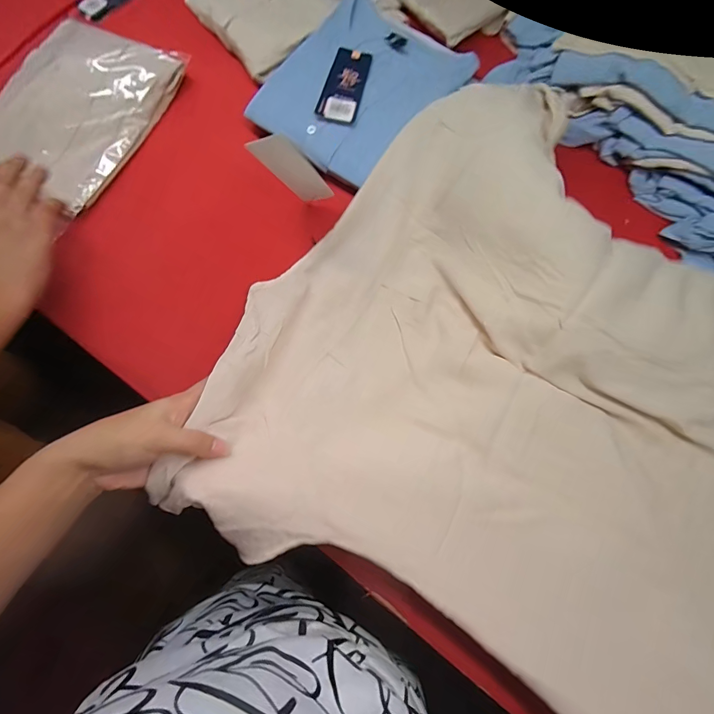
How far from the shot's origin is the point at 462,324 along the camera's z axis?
1.426 ft

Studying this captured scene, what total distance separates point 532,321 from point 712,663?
0.340m

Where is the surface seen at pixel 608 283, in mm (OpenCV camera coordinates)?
(264, -76, 385)

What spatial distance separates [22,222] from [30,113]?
248 mm

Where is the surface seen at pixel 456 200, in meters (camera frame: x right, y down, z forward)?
(0.115, -0.178, 0.428)

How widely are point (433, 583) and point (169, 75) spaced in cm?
69.7

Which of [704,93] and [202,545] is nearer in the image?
[704,93]

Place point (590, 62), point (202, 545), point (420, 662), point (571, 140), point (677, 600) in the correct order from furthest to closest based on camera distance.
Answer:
1. point (202, 545)
2. point (420, 662)
3. point (571, 140)
4. point (590, 62)
5. point (677, 600)

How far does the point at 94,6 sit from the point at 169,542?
1.064 meters

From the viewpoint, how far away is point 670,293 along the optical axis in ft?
1.304

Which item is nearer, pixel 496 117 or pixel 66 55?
pixel 496 117

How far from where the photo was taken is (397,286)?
45.1 cm

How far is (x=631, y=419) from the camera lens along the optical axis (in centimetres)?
39.6

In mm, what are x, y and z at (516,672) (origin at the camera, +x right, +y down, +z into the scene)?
(133, 264, 303)

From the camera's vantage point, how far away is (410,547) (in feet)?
1.081

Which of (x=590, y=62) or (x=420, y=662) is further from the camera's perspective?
(x=420, y=662)

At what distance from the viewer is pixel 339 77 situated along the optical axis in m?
0.488

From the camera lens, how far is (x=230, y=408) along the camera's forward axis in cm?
34.6

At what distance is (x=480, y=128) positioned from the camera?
423 mm

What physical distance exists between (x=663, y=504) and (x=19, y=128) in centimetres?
90.6

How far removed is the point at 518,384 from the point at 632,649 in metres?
0.253

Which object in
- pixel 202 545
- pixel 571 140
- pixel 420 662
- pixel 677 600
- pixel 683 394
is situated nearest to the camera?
pixel 677 600

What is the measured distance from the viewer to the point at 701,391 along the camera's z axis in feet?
1.255
